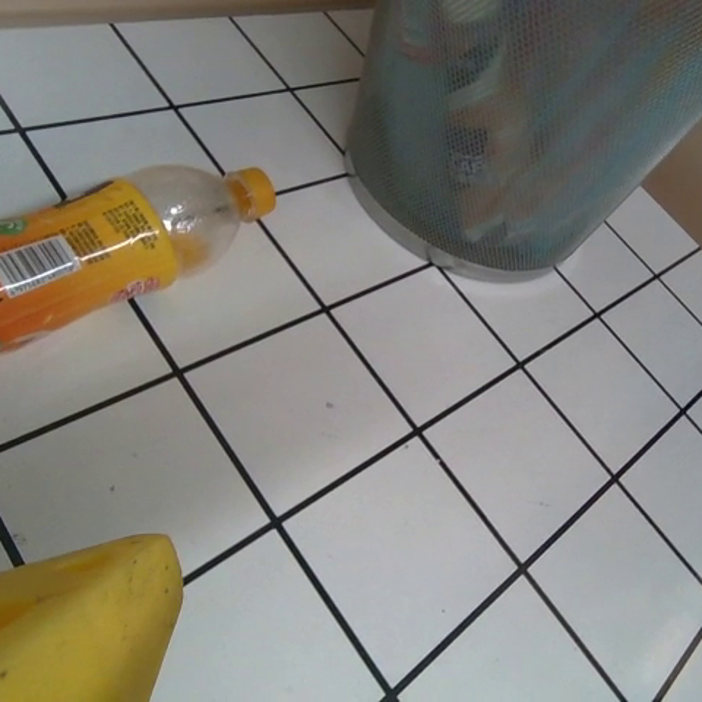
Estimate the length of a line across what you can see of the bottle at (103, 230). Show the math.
Physical size ≈ 5.6 cm
Edge pixels: (87, 192), (131, 297)
Size in the image = √((131 − 87)² + (297 − 192)²) = 114 px
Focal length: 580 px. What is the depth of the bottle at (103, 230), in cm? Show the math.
Depth = focal length × physical size / size in the image = 580 × 5.6 / 114 = 28.5 cm
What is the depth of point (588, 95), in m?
0.318
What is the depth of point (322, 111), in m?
0.479
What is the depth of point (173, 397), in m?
0.311
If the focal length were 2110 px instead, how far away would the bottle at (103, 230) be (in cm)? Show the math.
Depth = focal length × physical size / size in the image = 2110 × 5.6 / 114 = 103.6 cm
